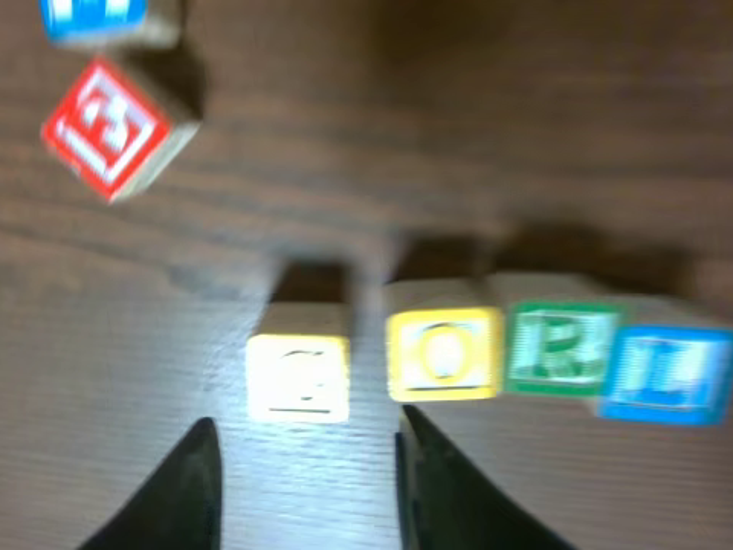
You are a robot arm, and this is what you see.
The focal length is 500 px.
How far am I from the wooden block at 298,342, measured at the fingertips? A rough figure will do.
6cm
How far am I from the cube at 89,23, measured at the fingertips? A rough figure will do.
12cm
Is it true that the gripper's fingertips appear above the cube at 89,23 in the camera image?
no
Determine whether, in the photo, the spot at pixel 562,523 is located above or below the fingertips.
below
